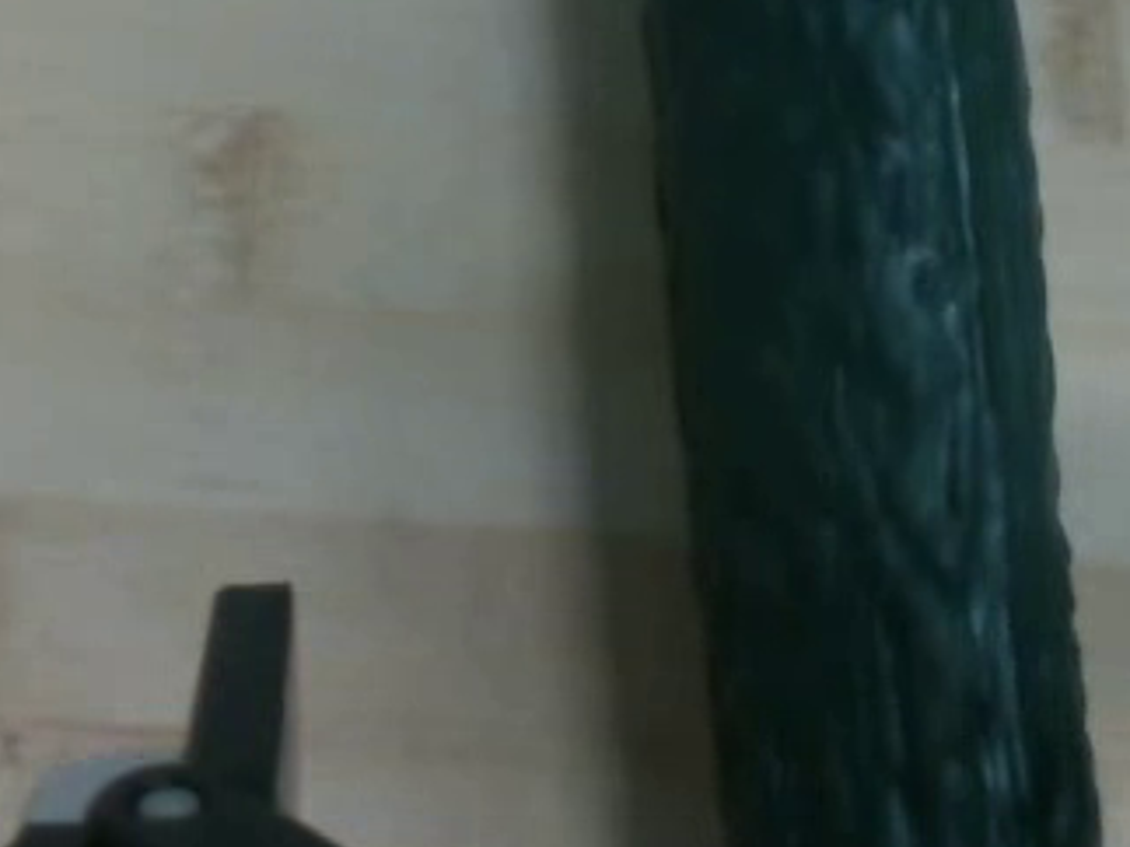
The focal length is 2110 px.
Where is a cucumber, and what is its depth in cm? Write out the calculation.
Position in the image: (848, 169)
Endpoints: (662, 212), (1035, 173)
Apparent size = √((1035 - 662)² + (212 - 173)²) = 375 px
Physical size ≈ 3.7 cm
Distance from the camera = focal length × physical size / apparent size = 2110 × 3.7 / 375 = 20.8 cm
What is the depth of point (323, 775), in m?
0.225
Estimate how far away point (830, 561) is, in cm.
19.5
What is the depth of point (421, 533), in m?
0.233
